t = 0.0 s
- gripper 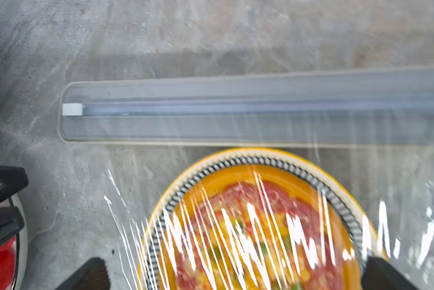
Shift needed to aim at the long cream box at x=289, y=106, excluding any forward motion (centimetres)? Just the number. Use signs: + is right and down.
[3.4, -0.4]
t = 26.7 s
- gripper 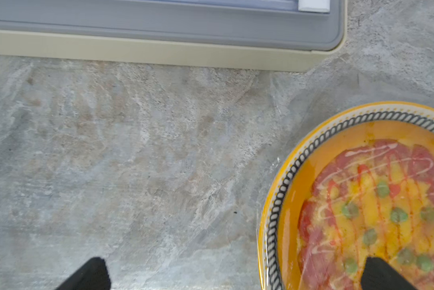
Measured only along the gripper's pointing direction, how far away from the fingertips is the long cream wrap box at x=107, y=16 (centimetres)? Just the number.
11.5
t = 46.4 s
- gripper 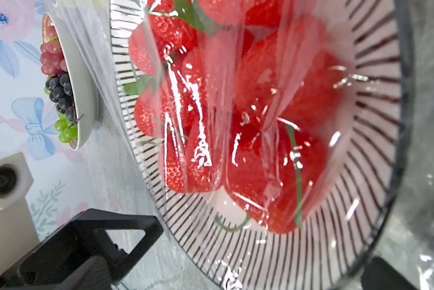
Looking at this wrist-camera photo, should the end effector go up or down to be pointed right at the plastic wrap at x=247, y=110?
up
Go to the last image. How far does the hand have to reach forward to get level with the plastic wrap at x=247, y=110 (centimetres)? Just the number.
4.4
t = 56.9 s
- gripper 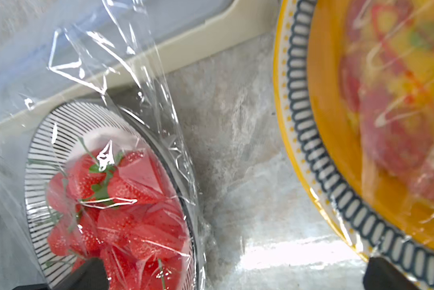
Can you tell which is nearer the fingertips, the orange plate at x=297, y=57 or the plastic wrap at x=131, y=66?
orange plate
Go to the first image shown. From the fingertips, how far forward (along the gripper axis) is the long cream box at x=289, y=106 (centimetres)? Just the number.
12.4
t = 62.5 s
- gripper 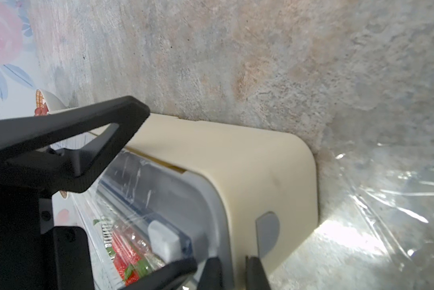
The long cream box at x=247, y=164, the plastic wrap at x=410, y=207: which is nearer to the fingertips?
long cream box
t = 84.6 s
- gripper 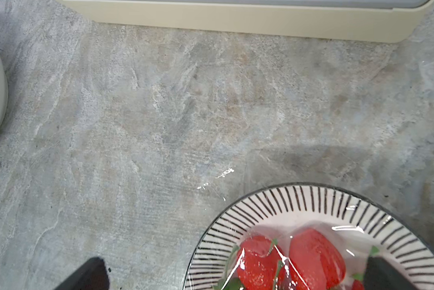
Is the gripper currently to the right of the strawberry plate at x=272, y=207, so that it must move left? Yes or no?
No.
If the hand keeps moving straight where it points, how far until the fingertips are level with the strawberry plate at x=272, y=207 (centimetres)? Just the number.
10.6
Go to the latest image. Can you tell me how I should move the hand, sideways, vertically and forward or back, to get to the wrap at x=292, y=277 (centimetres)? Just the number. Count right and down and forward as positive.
[3.7, 9.8, 6.6]
